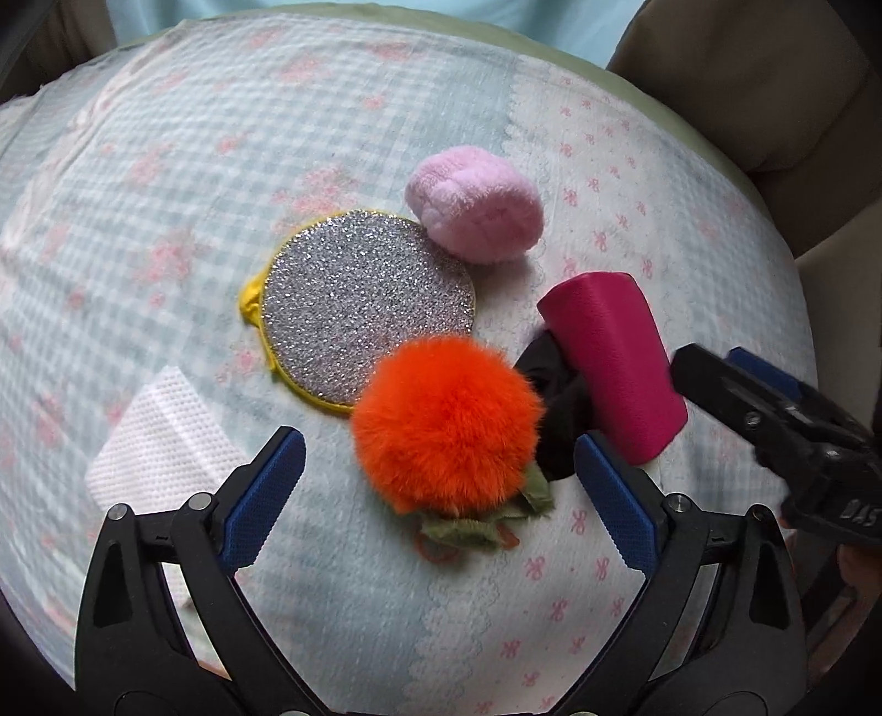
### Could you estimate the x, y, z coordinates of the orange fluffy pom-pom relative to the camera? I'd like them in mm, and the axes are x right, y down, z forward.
1, 25, 106

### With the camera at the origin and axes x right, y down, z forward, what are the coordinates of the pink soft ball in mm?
14, -60, 143

